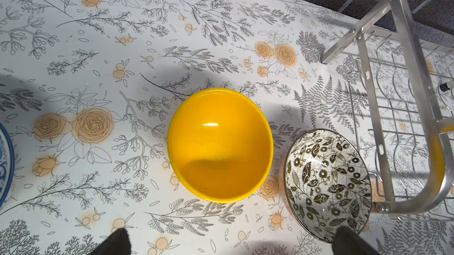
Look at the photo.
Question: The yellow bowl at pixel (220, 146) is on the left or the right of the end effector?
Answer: From what I can see, left.

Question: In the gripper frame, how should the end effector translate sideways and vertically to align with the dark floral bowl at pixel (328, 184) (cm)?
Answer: Go 13.4 centimetres right and 11.7 centimetres down.

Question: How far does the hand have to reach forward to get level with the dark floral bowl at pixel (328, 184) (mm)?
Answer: Roughly 153 millimetres ahead of the tips.

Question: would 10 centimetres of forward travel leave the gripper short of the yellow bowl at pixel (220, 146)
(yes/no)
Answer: Yes

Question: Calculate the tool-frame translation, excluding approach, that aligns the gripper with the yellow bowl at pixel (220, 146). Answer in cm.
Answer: You'd move 1.1 centimetres left and 5.8 centimetres down.

